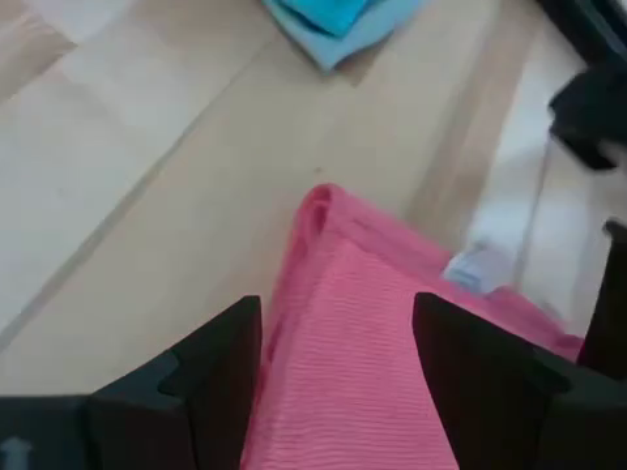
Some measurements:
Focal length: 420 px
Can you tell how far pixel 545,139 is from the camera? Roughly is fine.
That's 28 centimetres.
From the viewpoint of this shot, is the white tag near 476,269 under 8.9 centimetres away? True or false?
False.
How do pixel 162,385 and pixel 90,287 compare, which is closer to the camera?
It looks like pixel 162,385 is nearer.
